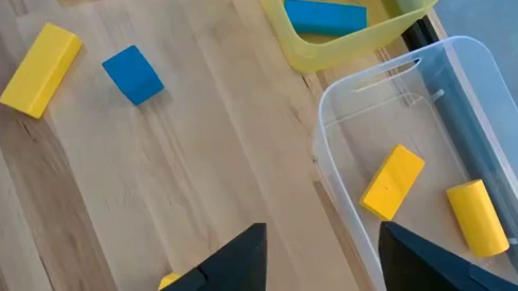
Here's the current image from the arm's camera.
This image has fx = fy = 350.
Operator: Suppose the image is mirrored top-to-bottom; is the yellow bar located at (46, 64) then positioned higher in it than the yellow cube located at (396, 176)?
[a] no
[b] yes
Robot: a
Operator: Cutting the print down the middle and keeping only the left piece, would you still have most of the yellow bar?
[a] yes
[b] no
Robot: a
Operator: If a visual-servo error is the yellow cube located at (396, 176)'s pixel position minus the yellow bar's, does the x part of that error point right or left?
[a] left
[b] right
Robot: b
